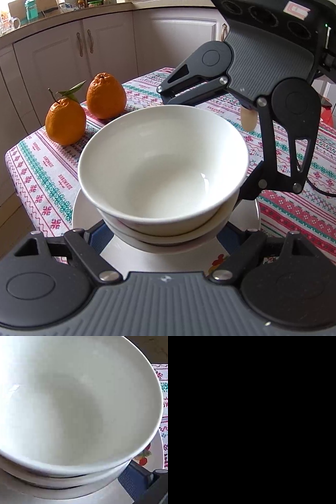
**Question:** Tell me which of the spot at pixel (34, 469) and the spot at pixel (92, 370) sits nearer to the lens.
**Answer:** the spot at pixel (34, 469)

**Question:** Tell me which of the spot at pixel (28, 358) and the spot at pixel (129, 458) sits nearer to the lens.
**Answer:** the spot at pixel (129, 458)

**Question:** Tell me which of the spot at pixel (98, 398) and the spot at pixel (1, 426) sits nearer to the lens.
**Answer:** the spot at pixel (1, 426)

